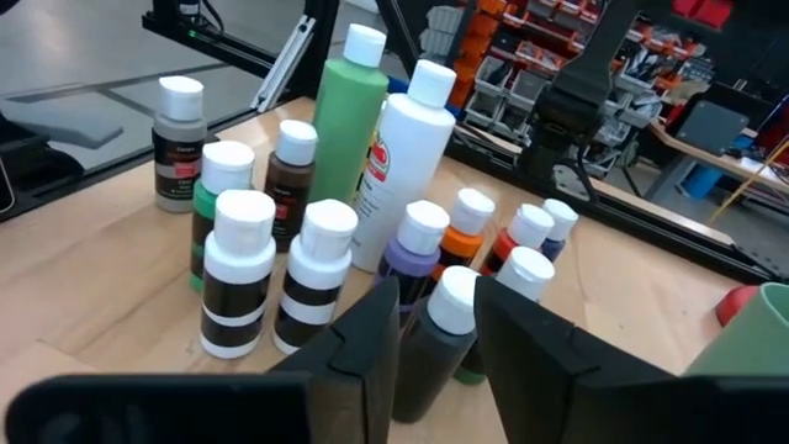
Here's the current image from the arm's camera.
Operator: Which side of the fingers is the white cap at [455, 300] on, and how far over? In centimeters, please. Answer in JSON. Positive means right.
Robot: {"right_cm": 1.7}
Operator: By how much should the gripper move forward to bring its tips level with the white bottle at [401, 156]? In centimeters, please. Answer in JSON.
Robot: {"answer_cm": 17.6}
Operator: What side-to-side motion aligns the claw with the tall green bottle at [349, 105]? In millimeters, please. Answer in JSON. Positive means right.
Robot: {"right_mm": -46}
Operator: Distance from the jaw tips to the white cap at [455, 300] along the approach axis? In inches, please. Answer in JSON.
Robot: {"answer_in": 2.7}
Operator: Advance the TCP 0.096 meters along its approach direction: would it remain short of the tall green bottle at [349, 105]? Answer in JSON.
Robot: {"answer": true}
